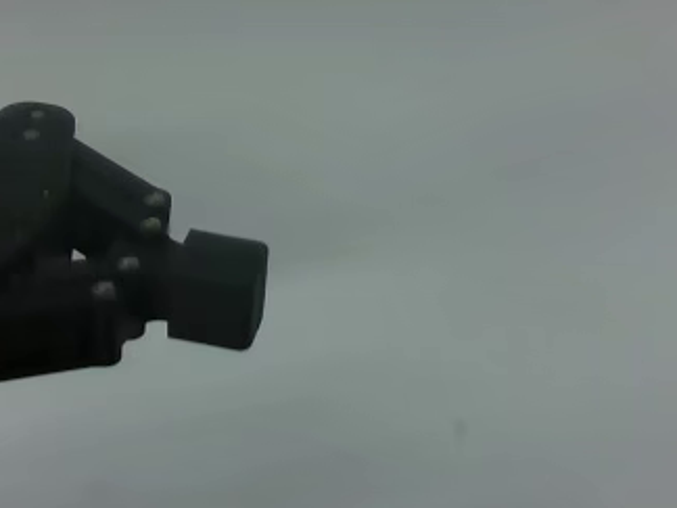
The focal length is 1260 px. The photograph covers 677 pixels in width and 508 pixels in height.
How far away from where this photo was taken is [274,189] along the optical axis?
45.2cm

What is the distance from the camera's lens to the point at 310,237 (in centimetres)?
43.7

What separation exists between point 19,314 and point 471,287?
0.205 meters

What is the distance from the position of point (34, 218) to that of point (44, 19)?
284 millimetres

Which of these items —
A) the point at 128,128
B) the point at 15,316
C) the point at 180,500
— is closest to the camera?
the point at 15,316

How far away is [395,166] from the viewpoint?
45.7 cm

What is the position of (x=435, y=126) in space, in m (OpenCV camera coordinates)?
(0.035, -0.047, 0.470)

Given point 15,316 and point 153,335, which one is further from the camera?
point 153,335

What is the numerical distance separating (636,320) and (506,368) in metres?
0.046

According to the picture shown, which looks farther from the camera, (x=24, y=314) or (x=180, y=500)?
(x=180, y=500)

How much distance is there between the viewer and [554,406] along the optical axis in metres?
0.389

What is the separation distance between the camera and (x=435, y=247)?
0.432 metres

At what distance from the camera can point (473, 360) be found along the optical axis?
0.400 metres

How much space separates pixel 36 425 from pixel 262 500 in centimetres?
7.7

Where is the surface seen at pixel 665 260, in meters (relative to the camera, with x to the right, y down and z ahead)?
(0.107, 0.002, 0.426)

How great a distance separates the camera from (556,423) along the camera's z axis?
38.5 centimetres

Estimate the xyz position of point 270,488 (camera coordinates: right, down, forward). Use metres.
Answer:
(-0.020, 0.070, 0.372)

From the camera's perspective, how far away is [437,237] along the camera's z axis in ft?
1.428

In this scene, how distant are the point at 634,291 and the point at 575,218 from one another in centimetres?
3.6

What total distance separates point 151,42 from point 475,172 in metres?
0.143

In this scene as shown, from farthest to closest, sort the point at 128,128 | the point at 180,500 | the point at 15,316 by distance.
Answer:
the point at 128,128 > the point at 180,500 > the point at 15,316

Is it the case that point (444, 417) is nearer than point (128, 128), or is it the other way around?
point (444, 417)

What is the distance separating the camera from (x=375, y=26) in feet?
1.661
